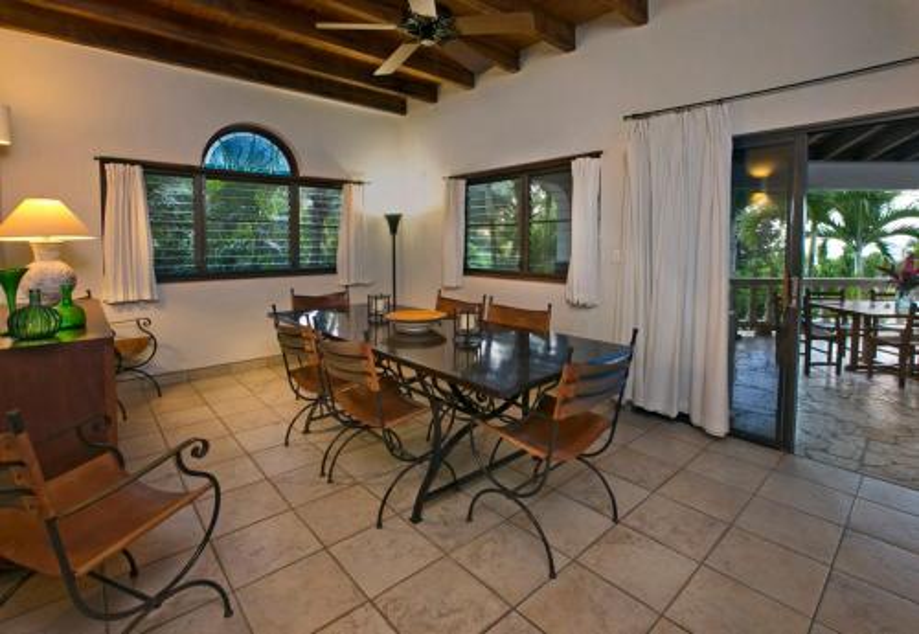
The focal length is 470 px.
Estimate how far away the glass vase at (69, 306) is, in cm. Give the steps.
Edges: (66, 284), (73, 331)
Physical size ≈ 22.1 cm
Size in pixels = sqrt((73 - 66)^2 + (331 - 284)^2) = 48 px
Distance from the camera = focal length * physical size / size in pixels = 470 * 22.1 / 48 = 216.4 cm
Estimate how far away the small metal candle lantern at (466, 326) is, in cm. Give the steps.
Edges: (469, 303), (468, 349)
Physical size ≈ 25.2 cm
Size in pixels = sqrt((469 - 468)^2 + (349 - 303)^2) = 46 px
Distance from the camera = focal length * physical size / size in pixels = 470 * 25.2 / 46 = 257.5 cm
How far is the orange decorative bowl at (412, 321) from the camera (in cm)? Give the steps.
Edges: (384, 318), (447, 318)
Physical size ≈ 37.2 cm
Size in pixels = 447 - 384 = 63 px
Distance from the camera = focal length * physical size / size in pixels = 470 * 37.2 / 63 = 277.5 cm
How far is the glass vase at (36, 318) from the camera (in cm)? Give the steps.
Edges: (33, 289), (33, 341)
Physical size ≈ 20.8 cm
Size in pixels = 341 - 289 = 52 px
Distance from the camera = focal length * physical size / size in pixels = 470 * 20.8 / 52 = 188.0 cm
